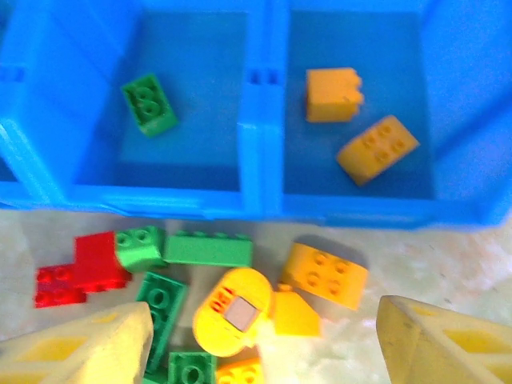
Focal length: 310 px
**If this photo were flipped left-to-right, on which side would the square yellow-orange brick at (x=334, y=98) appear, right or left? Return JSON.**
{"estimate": "left"}

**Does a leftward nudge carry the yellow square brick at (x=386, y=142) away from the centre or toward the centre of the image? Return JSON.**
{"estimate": "toward the centre"}

